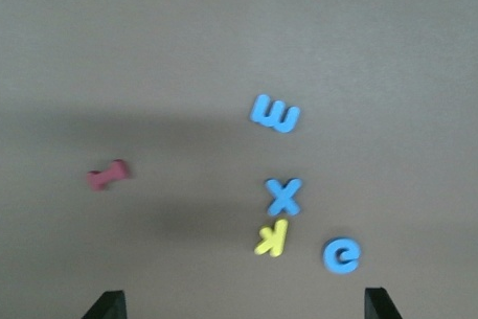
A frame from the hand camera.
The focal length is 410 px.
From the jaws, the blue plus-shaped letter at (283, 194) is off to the right as seen in the photo.
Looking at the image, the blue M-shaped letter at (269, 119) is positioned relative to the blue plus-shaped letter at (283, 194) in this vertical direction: up.
